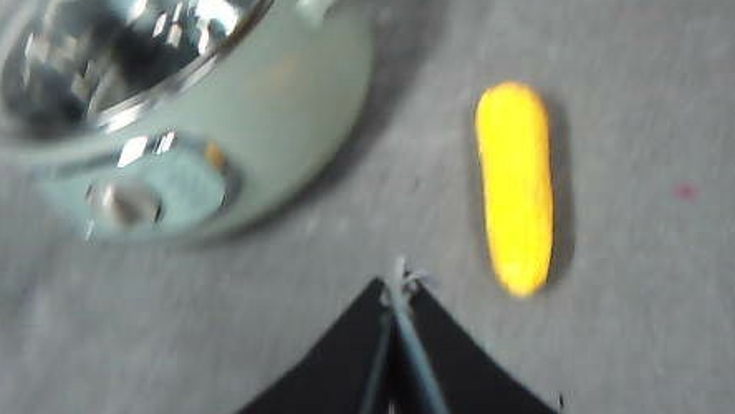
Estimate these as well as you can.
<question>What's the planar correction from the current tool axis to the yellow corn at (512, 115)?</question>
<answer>Move the gripper 2.5 inches right and 2.5 inches down.</answer>
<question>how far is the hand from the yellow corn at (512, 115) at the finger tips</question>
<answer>11.9 inches, roughly.</answer>
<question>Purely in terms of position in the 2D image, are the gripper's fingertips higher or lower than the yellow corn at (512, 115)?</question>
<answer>In the 2D image, the gripper's fingertips appear lower than the yellow corn at (512, 115).</answer>
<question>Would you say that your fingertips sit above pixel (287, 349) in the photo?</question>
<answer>Yes.</answer>
